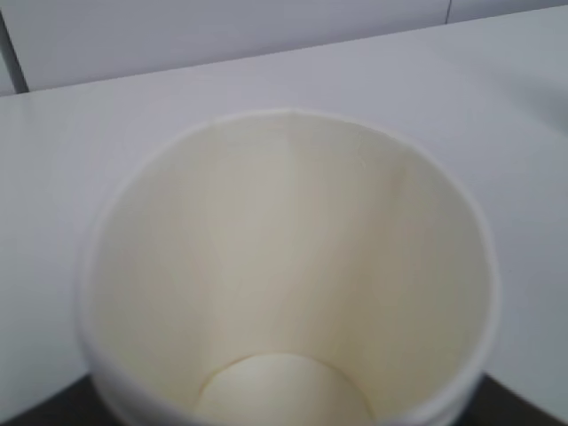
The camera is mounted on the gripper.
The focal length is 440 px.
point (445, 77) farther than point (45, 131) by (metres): 0.063
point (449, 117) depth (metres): 0.273
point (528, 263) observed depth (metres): 0.175
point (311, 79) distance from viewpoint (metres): 0.320
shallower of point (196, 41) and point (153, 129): point (153, 129)
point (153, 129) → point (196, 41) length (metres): 0.118
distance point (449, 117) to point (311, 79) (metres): 0.102
